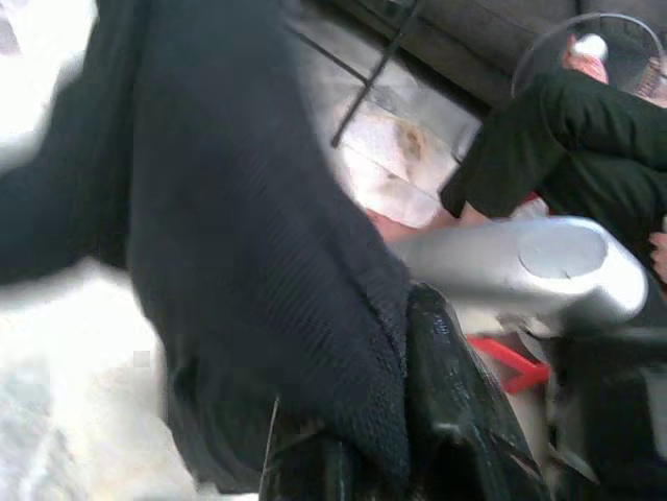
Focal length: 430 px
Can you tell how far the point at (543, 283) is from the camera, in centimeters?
29.3

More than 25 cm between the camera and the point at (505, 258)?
yes

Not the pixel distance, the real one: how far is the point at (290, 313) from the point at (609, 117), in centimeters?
80.9

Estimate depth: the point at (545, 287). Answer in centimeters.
29.2

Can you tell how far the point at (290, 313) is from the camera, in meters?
0.064

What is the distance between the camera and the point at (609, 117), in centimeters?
69.2

